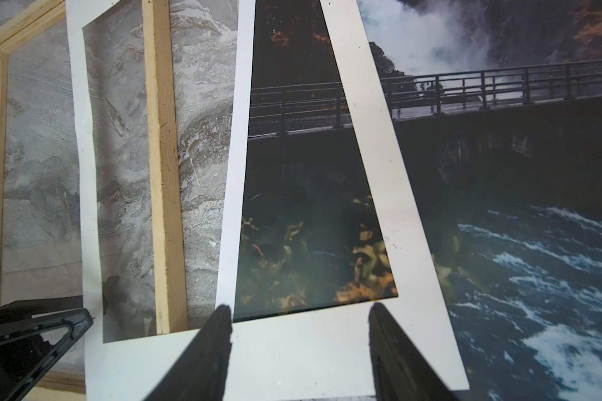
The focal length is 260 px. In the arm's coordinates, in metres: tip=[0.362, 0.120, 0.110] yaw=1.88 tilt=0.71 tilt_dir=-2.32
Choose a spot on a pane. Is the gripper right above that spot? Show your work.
Pane: at (313, 257)
Going straight down, the gripper lands at: (348, 265)
Gap right in the picture ~ -0.025 m
Gap up in the picture ~ 0.004 m
Picture right, in the arm's axes = (cos(yaw), sin(yaw)) = (cos(1.88), sin(1.88)) = (-0.304, 0.953)
Picture up, in the arm's axes = (-sin(yaw), cos(yaw)) = (-0.953, -0.304)
Move = gap right * picture right + gap up * picture up = -0.025 * (-0.304, 0.953) + 0.004 * (-0.953, -0.304) = (0.004, -0.025) m
Target = tip + move = (0.362, 0.120) + (0.004, -0.025) = (0.366, 0.095) m
Length of the move = sqrt(0.004**2 + (-0.025)**2) = 0.025 m
Lined up (within 0.02 m)? 0.025 >= 0.02, so no
